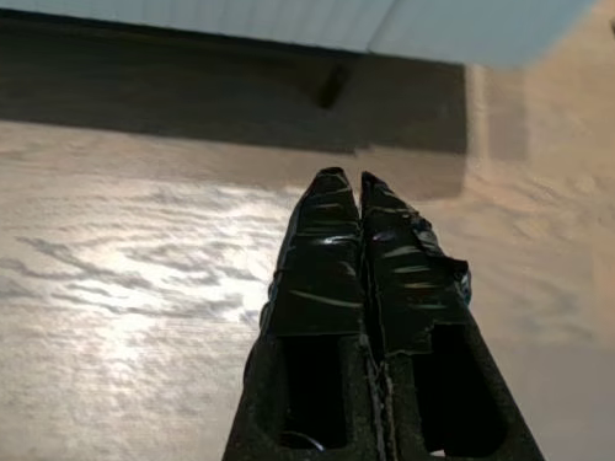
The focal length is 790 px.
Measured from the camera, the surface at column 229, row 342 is 0.72 m away.
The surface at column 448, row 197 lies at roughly 0.81 m from the camera.
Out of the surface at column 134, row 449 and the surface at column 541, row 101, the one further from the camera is the surface at column 541, row 101.
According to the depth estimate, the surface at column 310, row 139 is 0.79 m from the camera.
